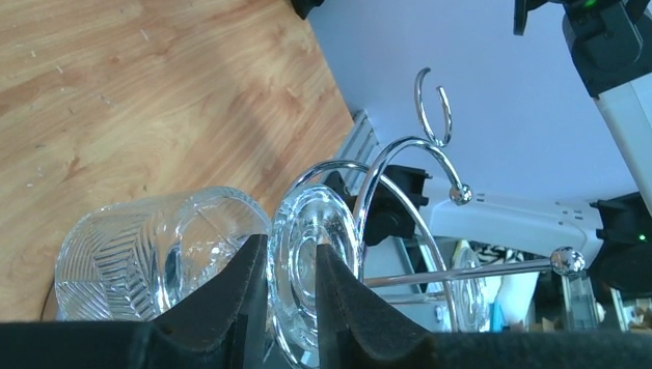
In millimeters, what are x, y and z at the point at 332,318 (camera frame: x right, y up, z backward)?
(1, -25, -84)

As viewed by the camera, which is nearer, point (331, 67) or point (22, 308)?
point (22, 308)

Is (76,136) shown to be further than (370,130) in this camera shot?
No

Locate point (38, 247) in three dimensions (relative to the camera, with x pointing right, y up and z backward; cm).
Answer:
(-19.9, -4.3, -29.3)

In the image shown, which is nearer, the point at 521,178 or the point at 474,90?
the point at 474,90

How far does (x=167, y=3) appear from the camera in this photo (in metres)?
0.456

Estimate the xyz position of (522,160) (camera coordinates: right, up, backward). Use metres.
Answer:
(0.352, 0.044, -0.832)

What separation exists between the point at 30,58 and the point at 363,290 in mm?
336

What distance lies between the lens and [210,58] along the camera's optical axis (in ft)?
1.629

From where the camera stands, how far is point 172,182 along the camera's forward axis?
16.21 inches

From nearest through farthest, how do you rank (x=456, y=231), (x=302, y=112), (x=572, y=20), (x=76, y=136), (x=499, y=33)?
(x=76, y=136)
(x=572, y=20)
(x=456, y=231)
(x=302, y=112)
(x=499, y=33)

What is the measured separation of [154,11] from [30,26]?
0.136m

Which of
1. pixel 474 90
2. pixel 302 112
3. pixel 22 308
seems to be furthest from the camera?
pixel 474 90

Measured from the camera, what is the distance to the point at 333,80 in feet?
2.547

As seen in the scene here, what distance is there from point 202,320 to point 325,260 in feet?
0.151

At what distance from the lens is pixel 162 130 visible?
415 millimetres

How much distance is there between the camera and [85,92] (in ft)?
1.150

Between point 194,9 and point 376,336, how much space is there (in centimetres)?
49.8

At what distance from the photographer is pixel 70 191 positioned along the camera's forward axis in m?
0.322

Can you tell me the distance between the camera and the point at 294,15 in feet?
2.294

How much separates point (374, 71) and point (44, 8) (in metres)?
0.584

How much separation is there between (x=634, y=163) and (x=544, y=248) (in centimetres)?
13.1

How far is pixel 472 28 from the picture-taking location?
74.2 centimetres
